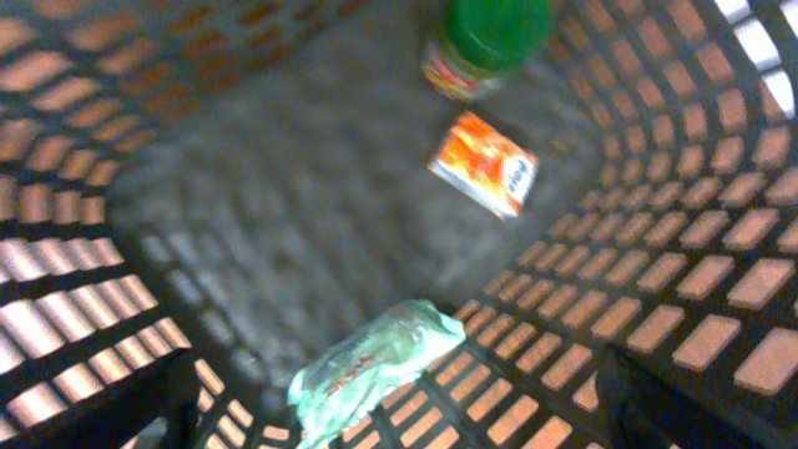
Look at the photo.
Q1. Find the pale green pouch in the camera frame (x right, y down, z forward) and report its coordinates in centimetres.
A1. (-1.5, 8.7, 25.0)

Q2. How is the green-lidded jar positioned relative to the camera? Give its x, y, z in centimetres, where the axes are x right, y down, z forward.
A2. (5.7, -11.5, 25.6)

